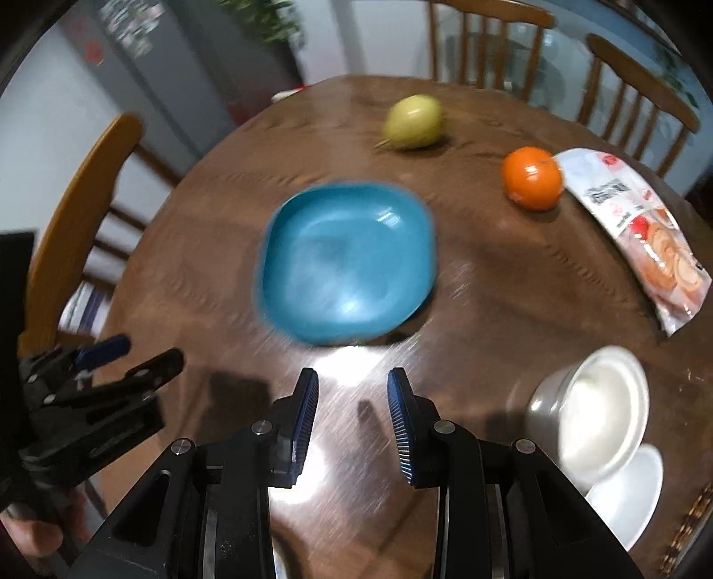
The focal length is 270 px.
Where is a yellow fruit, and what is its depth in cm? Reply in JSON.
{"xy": [414, 121], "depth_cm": 21.5}
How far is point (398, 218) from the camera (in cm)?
21.3
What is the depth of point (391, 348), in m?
0.20
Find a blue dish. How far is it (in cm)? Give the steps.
Location: (347, 264)
Endpoints: (260, 265), (435, 261)
Apparent span = sqrt((435 - 260)^2 + (265 - 261)^2) = 175 px
Actual span: about 13.5 cm
Depth = focal length * actual span / apparent span = 270 * 13.5 / 175 = 20.8 cm
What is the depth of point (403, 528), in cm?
15.3
